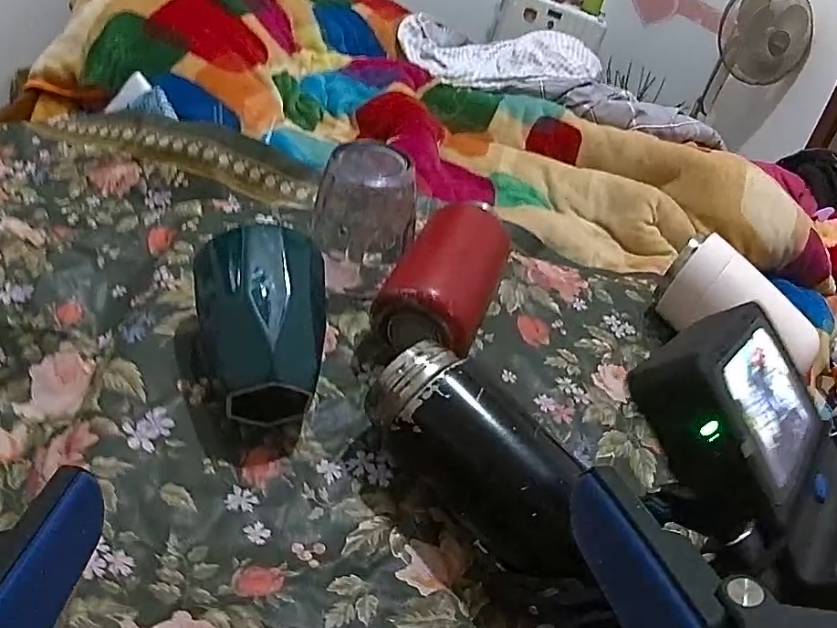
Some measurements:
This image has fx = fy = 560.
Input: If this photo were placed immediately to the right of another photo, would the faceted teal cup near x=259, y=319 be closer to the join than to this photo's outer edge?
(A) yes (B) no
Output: (A) yes
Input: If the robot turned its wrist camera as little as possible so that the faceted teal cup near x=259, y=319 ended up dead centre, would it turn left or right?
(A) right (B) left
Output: (B) left
